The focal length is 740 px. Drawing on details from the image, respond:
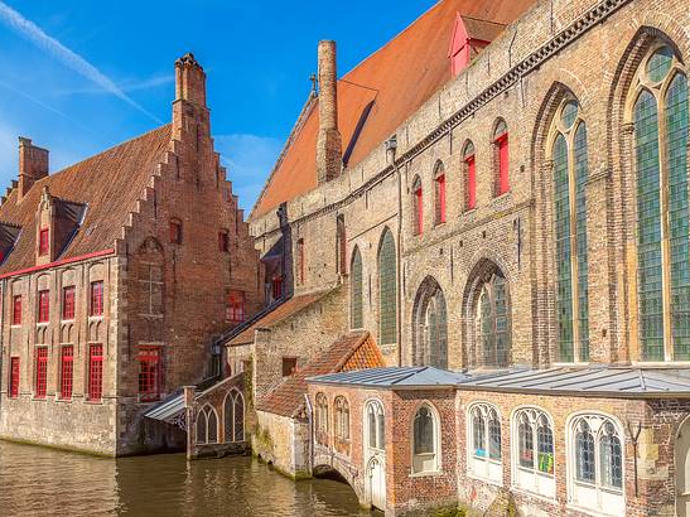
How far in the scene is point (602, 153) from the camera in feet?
39.1

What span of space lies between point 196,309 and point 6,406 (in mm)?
8634

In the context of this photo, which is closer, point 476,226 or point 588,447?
point 588,447

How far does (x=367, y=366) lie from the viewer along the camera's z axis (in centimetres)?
2107

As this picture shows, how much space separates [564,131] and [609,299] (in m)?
3.35

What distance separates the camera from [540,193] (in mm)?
13769

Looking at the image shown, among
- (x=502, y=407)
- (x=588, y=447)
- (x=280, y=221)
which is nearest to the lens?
(x=588, y=447)

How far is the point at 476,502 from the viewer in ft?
40.9

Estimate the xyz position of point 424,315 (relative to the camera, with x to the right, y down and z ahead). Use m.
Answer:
(2.03, 1.47, 19.14)

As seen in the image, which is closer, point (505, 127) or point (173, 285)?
point (505, 127)

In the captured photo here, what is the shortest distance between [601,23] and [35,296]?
22.1 meters

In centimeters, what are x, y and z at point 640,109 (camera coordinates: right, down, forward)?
(444, -225, 1143)

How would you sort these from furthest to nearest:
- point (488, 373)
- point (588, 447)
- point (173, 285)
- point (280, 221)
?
point (280, 221) > point (173, 285) > point (488, 373) > point (588, 447)

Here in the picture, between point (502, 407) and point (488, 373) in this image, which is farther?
point (488, 373)

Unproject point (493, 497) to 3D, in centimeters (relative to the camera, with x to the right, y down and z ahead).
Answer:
(236, 380, 1194)

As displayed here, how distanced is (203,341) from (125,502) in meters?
10.0

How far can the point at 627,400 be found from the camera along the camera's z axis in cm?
909

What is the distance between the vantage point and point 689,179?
10083 mm

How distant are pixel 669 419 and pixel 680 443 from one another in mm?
477

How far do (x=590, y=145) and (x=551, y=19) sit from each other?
8.65 feet

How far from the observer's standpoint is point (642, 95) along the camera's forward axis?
11.4 m

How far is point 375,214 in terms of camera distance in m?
22.2

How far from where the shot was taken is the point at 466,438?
12.9 m
